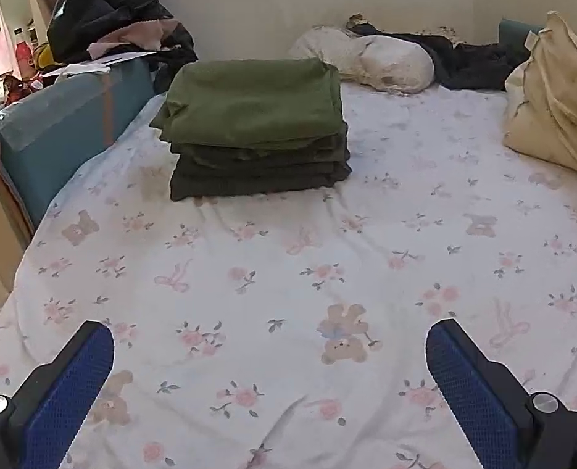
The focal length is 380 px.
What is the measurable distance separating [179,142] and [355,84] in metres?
0.854

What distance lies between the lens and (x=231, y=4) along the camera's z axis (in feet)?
4.632

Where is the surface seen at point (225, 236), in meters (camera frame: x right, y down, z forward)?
(-0.087, 0.002, 0.523)

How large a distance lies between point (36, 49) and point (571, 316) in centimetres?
156.5

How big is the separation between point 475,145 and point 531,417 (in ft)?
2.496

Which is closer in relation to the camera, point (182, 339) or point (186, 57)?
point (182, 339)

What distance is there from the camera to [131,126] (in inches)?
37.21

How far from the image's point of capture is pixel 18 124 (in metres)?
0.463

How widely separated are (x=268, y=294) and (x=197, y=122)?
277 mm

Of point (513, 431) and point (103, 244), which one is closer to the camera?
point (513, 431)

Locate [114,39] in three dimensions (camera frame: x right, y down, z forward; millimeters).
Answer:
(-543, -609, 993)

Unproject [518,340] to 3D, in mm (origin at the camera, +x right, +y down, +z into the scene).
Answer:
(231, 108, 322)

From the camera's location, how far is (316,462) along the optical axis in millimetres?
258

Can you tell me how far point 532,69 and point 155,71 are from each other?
117.2 cm

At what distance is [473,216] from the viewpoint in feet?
1.659

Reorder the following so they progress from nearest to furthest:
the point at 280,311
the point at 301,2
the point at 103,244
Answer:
the point at 280,311
the point at 103,244
the point at 301,2

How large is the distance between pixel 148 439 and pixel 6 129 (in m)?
0.485

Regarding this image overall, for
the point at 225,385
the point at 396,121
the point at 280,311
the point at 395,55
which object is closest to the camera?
the point at 225,385

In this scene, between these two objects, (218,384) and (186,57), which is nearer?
(218,384)

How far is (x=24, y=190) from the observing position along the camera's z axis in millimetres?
499

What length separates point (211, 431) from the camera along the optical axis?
11.26 inches

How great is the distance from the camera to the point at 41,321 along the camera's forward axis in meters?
0.384

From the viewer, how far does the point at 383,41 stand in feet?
3.881
